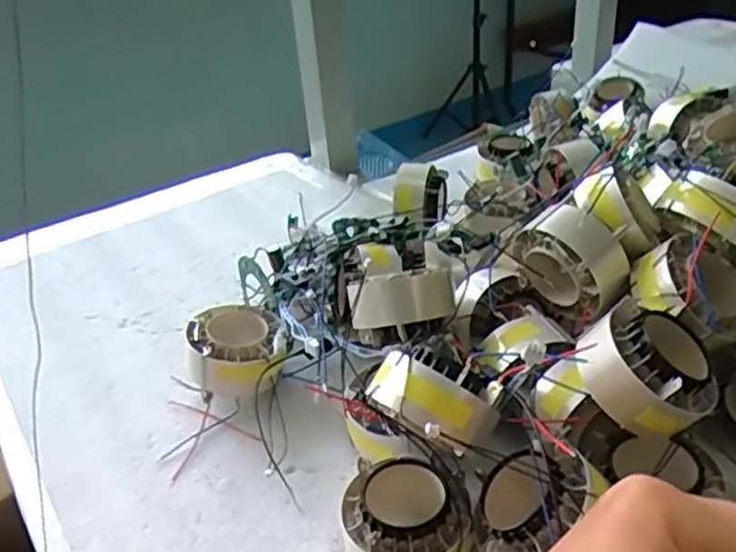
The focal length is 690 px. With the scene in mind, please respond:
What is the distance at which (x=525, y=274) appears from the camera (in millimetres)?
429

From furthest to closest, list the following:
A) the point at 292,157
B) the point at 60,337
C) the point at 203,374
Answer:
the point at 292,157 → the point at 60,337 → the point at 203,374

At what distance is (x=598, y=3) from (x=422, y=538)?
798mm

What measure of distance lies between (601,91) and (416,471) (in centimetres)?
58.1

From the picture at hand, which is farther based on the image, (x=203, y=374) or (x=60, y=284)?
(x=60, y=284)

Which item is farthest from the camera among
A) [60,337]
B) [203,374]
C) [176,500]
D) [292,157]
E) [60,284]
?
[292,157]

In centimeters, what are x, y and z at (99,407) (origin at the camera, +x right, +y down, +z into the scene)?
(-18.2, 8.9, 46.7)

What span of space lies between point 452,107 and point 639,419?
2503 millimetres

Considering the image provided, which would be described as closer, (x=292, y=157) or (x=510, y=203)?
(x=510, y=203)

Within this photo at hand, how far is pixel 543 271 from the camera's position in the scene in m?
0.426

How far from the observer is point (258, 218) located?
0.696 m

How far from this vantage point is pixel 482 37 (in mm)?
2511

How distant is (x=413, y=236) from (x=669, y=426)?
0.779 feet

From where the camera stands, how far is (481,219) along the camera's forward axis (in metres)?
0.584

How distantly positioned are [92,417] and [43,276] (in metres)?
0.204

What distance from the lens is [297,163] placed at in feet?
2.566

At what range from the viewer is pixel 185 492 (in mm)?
402

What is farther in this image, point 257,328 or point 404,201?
point 404,201

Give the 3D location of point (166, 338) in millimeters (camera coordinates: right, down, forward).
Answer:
(-153, 47, 523)

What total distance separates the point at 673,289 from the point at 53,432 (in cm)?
38.9

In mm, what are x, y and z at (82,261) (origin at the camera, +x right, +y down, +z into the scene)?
(-254, -13, 614)

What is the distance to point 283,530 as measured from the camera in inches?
14.85

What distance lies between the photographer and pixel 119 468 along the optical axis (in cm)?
41.7
